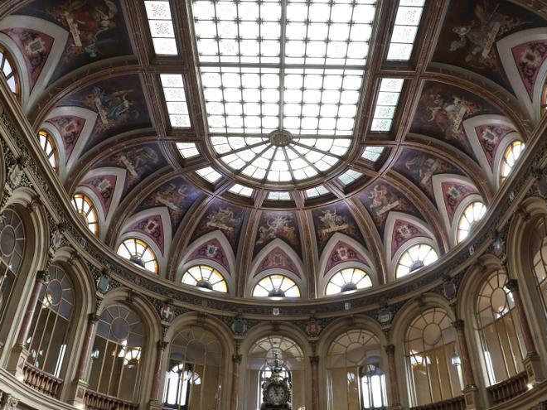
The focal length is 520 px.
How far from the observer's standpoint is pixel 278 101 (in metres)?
22.0

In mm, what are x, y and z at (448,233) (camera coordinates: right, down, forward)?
(7746, 1245, 23000)

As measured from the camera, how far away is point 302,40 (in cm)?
1924

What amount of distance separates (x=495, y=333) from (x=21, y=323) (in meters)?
16.4

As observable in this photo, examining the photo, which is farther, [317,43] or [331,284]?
[331,284]

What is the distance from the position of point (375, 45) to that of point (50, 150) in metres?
12.4

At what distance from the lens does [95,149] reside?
21011 millimetres

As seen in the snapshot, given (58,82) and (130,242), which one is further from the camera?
(130,242)

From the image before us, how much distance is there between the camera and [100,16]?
17.3 metres

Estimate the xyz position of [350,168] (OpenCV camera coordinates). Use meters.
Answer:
(3.66, -1.72, 24.61)

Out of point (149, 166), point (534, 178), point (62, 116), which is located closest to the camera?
point (534, 178)

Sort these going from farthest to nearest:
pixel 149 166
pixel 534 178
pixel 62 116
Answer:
pixel 149 166, pixel 62 116, pixel 534 178

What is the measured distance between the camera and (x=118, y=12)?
17357 mm

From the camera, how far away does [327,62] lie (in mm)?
20113

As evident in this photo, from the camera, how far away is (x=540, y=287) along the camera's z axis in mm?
17063

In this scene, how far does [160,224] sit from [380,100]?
39.2 feet

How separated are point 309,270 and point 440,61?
41.1 ft

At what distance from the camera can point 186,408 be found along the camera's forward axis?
72.9 ft

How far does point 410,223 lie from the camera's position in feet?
82.8

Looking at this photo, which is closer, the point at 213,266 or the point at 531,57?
the point at 531,57

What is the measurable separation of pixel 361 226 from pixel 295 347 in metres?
6.83

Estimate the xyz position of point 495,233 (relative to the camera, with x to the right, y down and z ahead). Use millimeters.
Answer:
(8061, 1055, 18901)

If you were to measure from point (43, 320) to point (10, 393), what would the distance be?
355 cm
